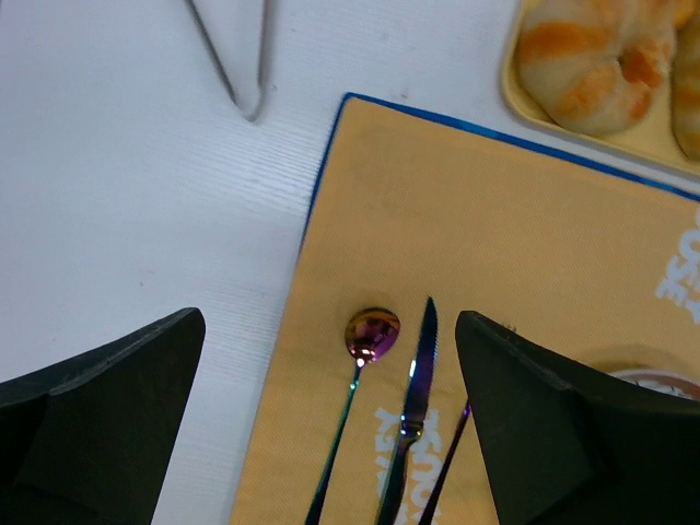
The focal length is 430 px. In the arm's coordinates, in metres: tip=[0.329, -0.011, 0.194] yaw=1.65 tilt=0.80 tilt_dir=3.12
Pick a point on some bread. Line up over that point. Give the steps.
Bread: at (594, 59)
Where the gripper would land: (315, 271)
Gap right in the image ~ 0.180 m
Gap up in the image ~ 0.142 m
Image right, in the arm's axes = (cos(yaw), sin(yaw)) = (cos(1.65), sin(1.65)) = (-0.079, 0.997)
Image up, in the arm's axes = (-sin(yaw), cos(yaw)) = (-0.997, -0.079)
Move = gap right * image right + gap up * image up = 0.180 * (-0.079, 0.997) + 0.142 * (-0.997, -0.079) = (-0.156, 0.168) m
Goal = tip + move = (0.329, -0.011) + (-0.156, 0.168) = (0.173, 0.157) m
Length of the move = sqrt((-0.156)**2 + 0.168**2) = 0.229 m
Already lined up (within 0.02 m)? 0.229 >= 0.02, so no
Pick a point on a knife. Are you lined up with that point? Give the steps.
Knife: at (423, 361)
Where the gripper would land: (315, 271)
Gap right in the image ~ 0.085 m
Gap up in the image ~ -0.073 m
Image right, in the arm's axes = (cos(yaw), sin(yaw)) = (cos(1.65), sin(1.65)) = (-0.079, 0.997)
Image up, in the arm's axes = (-sin(yaw), cos(yaw)) = (-0.997, -0.079)
Move = gap right * image right + gap up * image up = 0.085 * (-0.079, 0.997) + (-0.073) * (-0.997, -0.079) = (0.066, 0.091) m
Goal = tip + move = (0.329, -0.011) + (0.066, 0.091) = (0.395, 0.080) m
Length of the move = sqrt(0.066**2 + 0.091**2) = 0.112 m
Lined up (within 0.02 m)? 0.112 >= 0.02, so no
